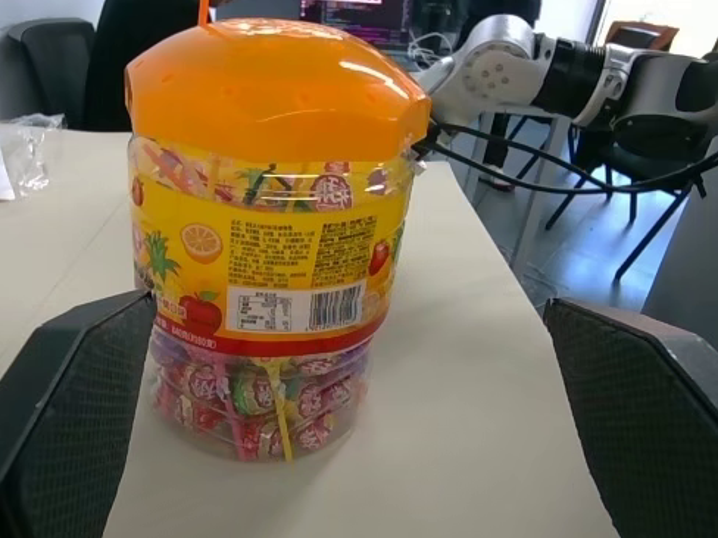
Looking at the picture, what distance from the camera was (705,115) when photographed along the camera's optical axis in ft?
1.271

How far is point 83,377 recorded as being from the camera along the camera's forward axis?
6.7 centimetres

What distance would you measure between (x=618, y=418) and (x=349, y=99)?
151 mm

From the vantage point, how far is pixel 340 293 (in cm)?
22.4

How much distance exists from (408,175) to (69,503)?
19.4 cm

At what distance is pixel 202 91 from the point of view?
19.4 centimetres

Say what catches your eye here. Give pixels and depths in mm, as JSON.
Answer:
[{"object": "jar", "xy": [280, 215], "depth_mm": 198}]

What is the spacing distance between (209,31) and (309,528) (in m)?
0.224

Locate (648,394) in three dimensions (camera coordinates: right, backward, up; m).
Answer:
(0.036, -0.074, -0.016)

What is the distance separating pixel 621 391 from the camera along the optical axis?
0.262ft

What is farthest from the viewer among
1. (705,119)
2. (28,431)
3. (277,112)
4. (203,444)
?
(705,119)

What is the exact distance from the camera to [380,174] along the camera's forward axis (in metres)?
0.216

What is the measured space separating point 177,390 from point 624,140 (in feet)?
1.143

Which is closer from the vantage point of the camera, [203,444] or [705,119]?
[203,444]

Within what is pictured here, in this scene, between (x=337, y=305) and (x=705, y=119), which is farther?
(x=705, y=119)

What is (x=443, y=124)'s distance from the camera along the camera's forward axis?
44.4 cm

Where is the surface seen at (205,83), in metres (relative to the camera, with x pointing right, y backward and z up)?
(-0.052, -0.195, 0.064)

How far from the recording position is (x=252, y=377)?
9.37 inches
